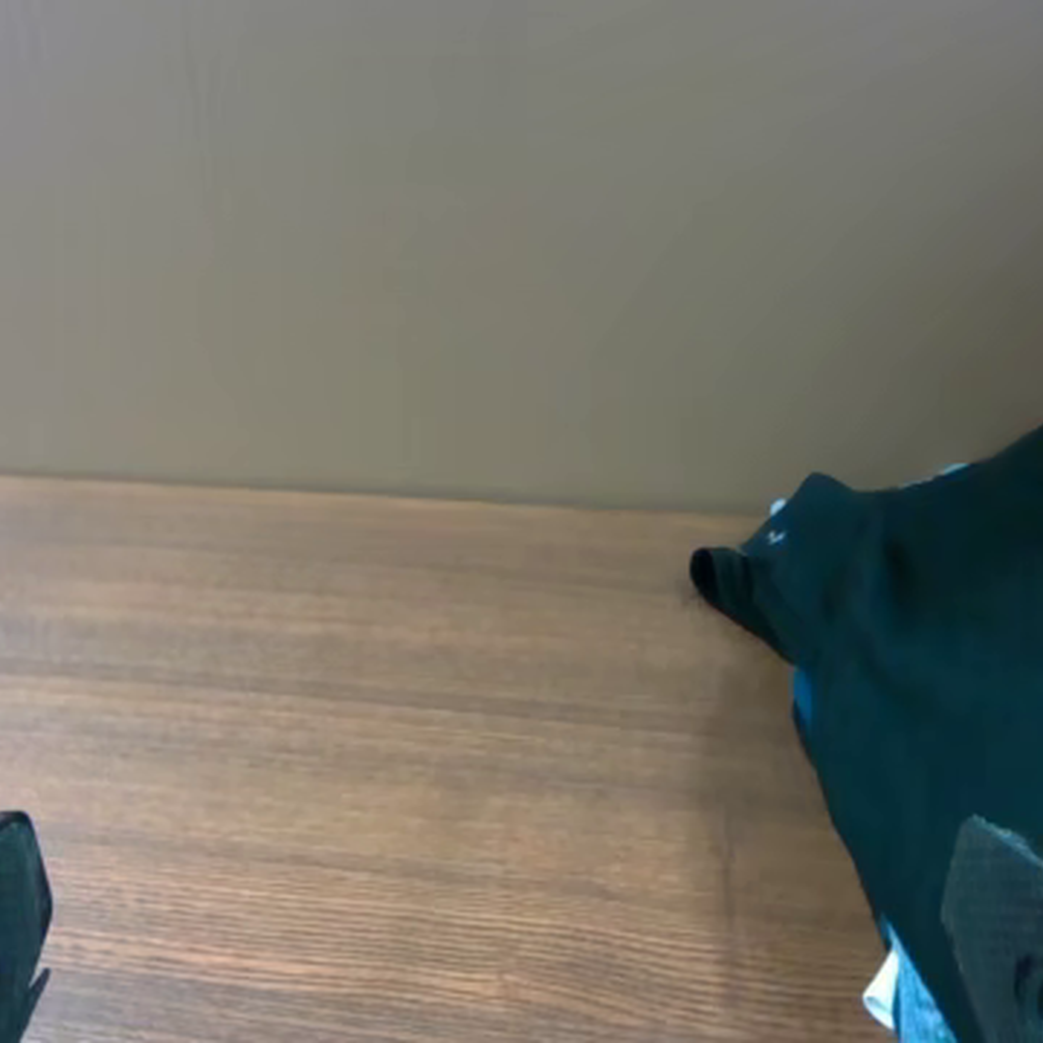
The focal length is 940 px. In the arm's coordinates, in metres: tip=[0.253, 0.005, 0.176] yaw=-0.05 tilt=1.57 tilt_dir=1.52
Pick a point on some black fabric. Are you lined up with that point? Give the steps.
Black fabric: at (957, 696)
Spot straight below the gripper: below the image
Error right in the image ≈ 0.177 m
Error up in the image ≈ 0.234 m
Image right, in the arm's axes = (cos(yaw), sin(yaw)) = (cos(-0.05), sin(-0.05)) = (0.999, -0.050)
Image up, in the arm's axes = (-sin(yaw), cos(yaw)) = (0.050, 0.999)
Move = error right · image right + error up · image up = 0.177 · (0.999, -0.050) + 0.234 · (0.050, 0.999) = (0.189, 0.225) m
Goal = tip + move = (0.253, 0.005) + (0.189, 0.225) = (0.442, 0.230) m
Length of the move = √(0.189² + 0.225²) = 0.294 m
Lined up (within 0.02 m)? 0.294 ≥ 0.02, so no
